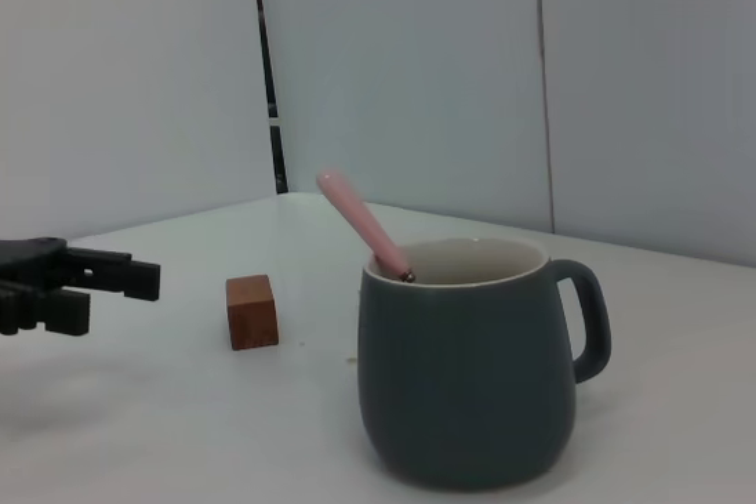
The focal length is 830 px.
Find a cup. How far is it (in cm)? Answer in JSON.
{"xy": [466, 363], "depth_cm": 34.3}
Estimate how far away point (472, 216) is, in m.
0.801
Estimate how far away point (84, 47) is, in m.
0.892
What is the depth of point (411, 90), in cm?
83.5
